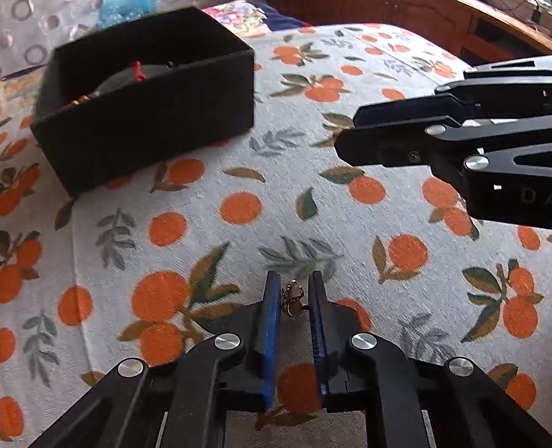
### Is the spot at <517, 248> set back farther from the camera than the small gold earring at <293, 298>? Yes or no?
yes

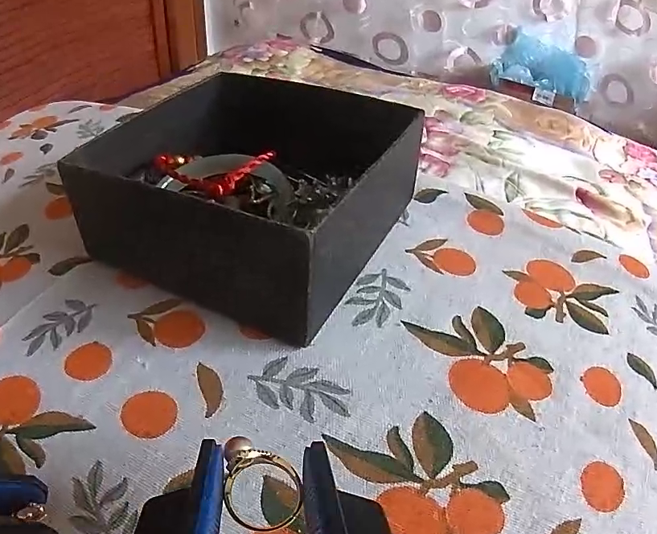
### Is the spot at <480, 162> set back farther from the camera than the pearl at <264, 494>? Yes or no?
yes

